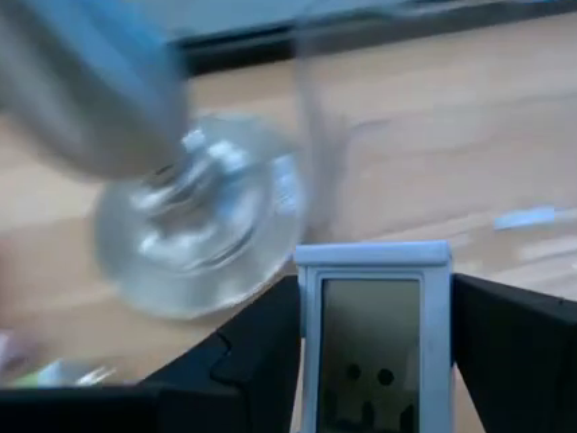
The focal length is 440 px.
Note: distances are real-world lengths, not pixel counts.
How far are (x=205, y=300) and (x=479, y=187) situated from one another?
0.181 m

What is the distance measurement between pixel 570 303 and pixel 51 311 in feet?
0.946

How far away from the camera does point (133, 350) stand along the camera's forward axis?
0.865 feet

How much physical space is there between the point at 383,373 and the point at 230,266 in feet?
0.519

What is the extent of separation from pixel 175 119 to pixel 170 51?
0.024 m

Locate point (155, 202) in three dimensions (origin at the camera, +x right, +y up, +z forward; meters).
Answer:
(-0.061, 0.007, 0.212)

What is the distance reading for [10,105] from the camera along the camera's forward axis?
0.470 feet

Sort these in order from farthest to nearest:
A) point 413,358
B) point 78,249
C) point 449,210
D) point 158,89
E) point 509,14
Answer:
point 509,14
point 78,249
point 449,210
point 158,89
point 413,358

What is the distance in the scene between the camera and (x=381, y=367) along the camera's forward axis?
0.088 meters

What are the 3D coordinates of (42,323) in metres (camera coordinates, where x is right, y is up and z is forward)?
(-0.147, -0.065, 0.279)

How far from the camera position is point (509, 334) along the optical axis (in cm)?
7.1

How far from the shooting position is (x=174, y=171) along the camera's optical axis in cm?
19.8

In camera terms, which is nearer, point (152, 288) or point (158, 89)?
point (158, 89)

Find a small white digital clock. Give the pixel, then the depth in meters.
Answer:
(373,344), 0.089 meters

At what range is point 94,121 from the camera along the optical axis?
0.151 m

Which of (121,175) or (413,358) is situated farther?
(121,175)

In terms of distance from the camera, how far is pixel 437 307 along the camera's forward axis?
0.281ft

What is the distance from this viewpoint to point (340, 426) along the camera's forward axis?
88mm
